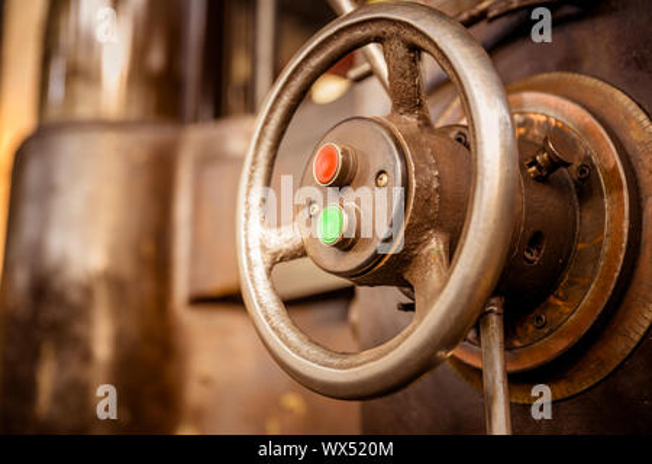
**Depth to the handwheel spoke near (x=406, y=80), please. A rough figure will do. Reply in plain English.**
0.56 m, roughly.

**Depth to the hex bolt near (x=554, y=154), please. A rough figure will do. Reply in plain English.**
0.59 m, roughly.

**Depth to the red push button near (x=328, y=164), please. A rough figure will do. Reply in plain English.**
0.55 m, roughly.

**Depth to the green push button near (x=331, y=225), please. A rough figure will do. Reply in plain English.**
0.55 m, roughly.

**Depth to point (x=474, y=79), please. A rough figure will do. Reply in plain English.**
0.50 m, roughly.

**Depth to point (x=425, y=132), please. A rough figure will do. Reply in plain English.**
0.55 m, roughly.

